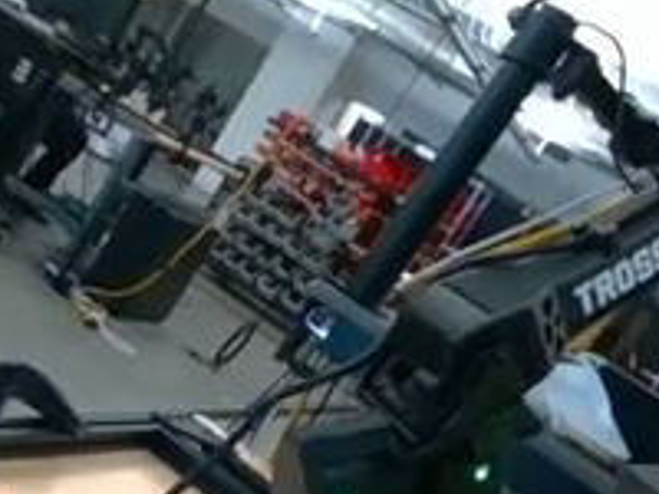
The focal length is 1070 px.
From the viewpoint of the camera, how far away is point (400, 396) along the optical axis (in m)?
0.583

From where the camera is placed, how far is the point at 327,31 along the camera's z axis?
16.120 ft

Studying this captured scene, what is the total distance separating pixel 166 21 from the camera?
4.937 meters

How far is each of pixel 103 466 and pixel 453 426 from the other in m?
0.301

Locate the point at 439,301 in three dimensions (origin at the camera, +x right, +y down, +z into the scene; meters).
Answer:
(0.057, 0.030, 0.582)

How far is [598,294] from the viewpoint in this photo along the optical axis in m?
0.596

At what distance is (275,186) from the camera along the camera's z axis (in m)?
4.554

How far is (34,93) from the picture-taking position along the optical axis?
450.1cm

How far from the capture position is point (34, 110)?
14.850ft

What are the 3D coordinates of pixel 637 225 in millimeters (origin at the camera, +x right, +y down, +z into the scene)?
(171, -11, 627)

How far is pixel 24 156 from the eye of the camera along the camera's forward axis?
4.604 metres

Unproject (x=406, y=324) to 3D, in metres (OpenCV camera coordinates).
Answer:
(0.039, 0.042, 0.575)

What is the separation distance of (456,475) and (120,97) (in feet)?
13.579

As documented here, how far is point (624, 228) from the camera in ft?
2.070
